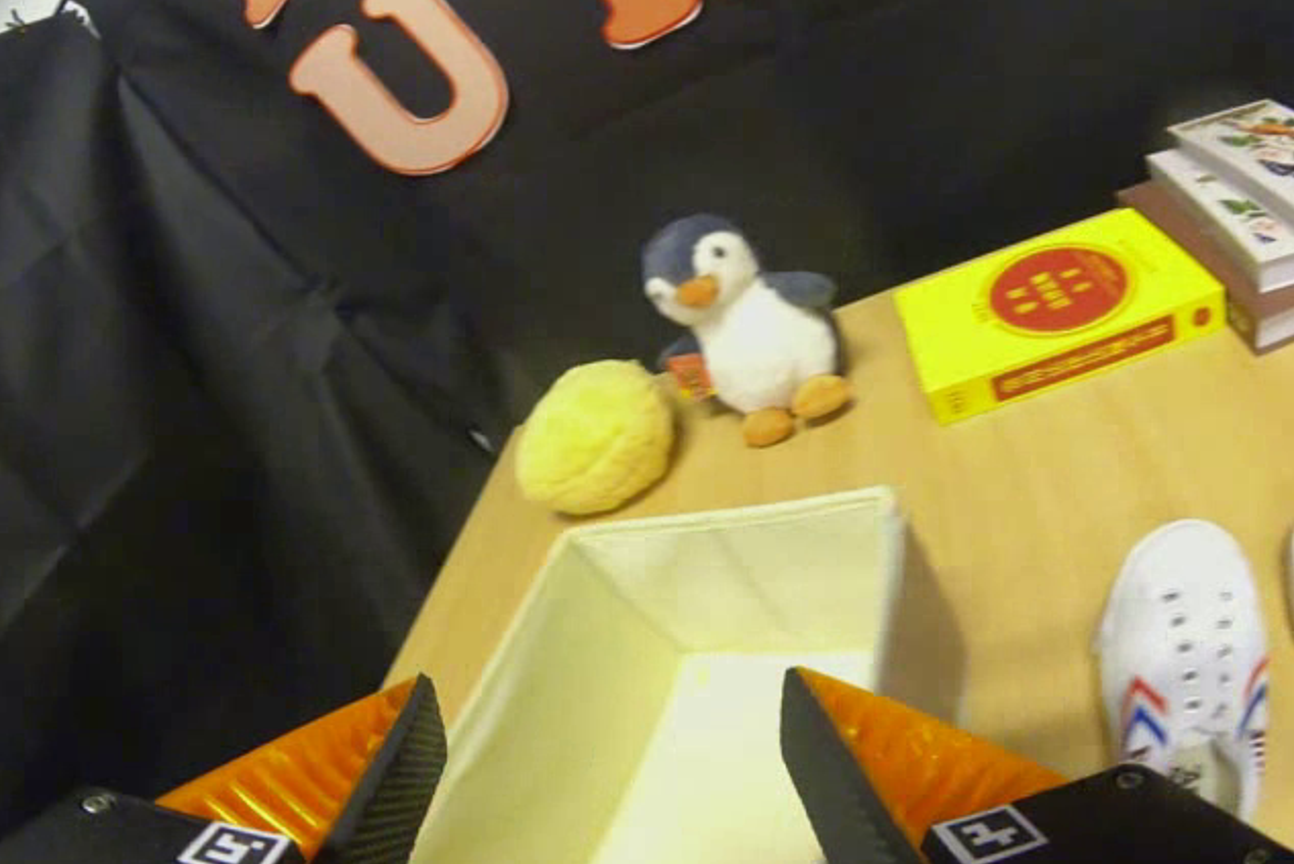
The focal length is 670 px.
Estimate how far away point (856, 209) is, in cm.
69.9
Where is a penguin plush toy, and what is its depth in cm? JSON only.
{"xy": [748, 327], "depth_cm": 56.0}
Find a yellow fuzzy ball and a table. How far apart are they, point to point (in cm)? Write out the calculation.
Yellow fuzzy ball: pixel (596, 438), depth ≈ 59.5 cm
Table: pixel (1050, 507), depth ≈ 35.8 cm
Offset in the image plane ≈ 29.6 cm
Depth offset = 59.5 − 35.8 = 23.7 cm
Straight-line distance = √(offset in the image plane² + depth offset²) = √(29.6² + 23.7²) = 37.9 cm
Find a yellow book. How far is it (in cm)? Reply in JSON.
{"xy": [1056, 309], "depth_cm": 44.0}
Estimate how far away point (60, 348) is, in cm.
74.9
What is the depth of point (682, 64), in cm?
64.1
